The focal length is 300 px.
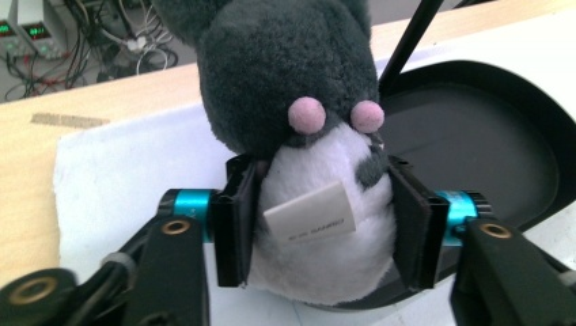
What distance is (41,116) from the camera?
0.876ft

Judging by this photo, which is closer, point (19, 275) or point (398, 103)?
point (19, 275)

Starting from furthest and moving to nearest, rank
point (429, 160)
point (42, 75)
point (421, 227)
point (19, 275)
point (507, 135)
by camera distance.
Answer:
point (42, 75) → point (507, 135) → point (429, 160) → point (19, 275) → point (421, 227)

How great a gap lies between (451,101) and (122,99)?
12.71 inches

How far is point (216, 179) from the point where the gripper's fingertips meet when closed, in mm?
134

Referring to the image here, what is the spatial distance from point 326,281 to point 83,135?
246mm

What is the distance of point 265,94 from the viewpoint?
7.0 cm

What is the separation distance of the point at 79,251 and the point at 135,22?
1347 mm

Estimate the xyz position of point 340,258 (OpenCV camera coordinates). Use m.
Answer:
(0.014, 0.025, 0.075)

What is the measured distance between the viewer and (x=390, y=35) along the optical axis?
1.181ft

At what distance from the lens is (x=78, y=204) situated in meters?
0.21

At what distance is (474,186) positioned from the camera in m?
0.24

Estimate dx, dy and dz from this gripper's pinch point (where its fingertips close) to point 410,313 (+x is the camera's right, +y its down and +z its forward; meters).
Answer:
(0.070, 0.092, 0.078)

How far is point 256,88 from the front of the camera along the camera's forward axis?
0.229 ft

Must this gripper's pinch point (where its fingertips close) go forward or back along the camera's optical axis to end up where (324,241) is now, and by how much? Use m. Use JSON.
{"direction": "back", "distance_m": 0.038}

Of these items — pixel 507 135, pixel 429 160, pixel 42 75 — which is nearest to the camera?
pixel 429 160

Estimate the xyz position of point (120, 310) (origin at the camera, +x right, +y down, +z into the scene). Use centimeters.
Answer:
(-3.0, 2.7, 5.3)

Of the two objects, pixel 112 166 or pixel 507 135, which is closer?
pixel 112 166

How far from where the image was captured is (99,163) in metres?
0.23

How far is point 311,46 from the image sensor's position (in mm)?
70

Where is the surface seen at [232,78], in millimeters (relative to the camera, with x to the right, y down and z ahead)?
(-13, -20, 70)

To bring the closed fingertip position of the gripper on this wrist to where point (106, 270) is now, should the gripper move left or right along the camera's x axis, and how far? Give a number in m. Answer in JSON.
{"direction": "left", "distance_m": 0.047}

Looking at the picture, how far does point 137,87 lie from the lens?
0.966ft

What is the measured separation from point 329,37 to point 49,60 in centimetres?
143.1

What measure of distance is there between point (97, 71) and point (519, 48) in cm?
125.6

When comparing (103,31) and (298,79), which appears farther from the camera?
(103,31)

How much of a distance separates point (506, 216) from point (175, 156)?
0.879ft
